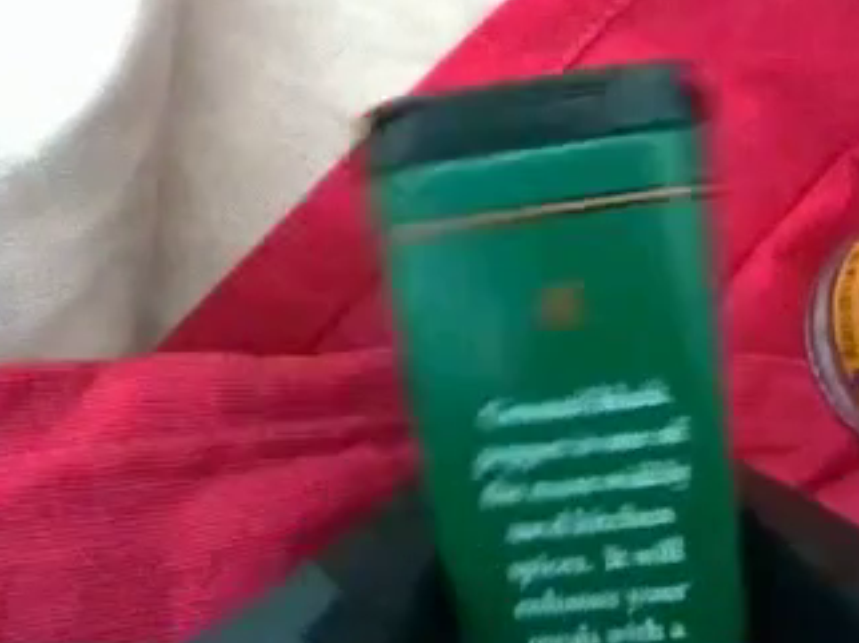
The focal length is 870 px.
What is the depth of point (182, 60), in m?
0.12
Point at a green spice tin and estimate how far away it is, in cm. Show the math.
Position in the image: (558, 433)
Edge pixels: (424, 471), (727, 440)
Span in the image = sqrt((727 - 424)^2 + (471 - 440)^2) = 305 px
True span ≈ 2.7 cm
Depth = focal length * true span / span in the image = 870 * 2.7 / 305 = 7.7 cm
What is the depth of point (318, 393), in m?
0.11
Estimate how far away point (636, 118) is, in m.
0.07
